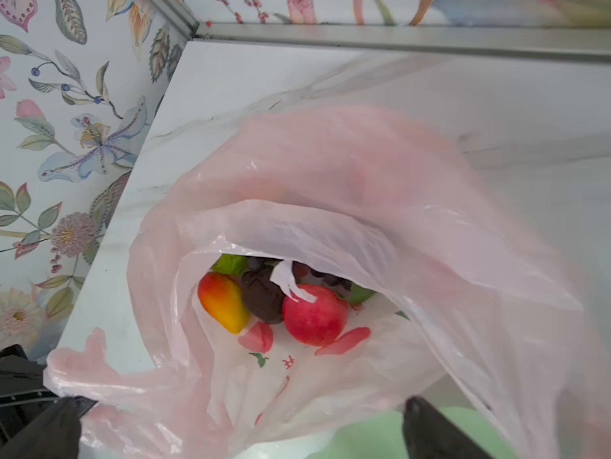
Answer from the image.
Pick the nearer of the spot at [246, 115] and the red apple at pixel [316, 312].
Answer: red apple at pixel [316, 312]
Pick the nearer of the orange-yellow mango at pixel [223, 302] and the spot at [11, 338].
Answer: orange-yellow mango at pixel [223, 302]
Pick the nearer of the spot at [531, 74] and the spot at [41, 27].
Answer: spot at [531, 74]
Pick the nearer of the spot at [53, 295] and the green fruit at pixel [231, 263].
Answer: green fruit at pixel [231, 263]
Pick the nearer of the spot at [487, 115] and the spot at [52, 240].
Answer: spot at [487, 115]
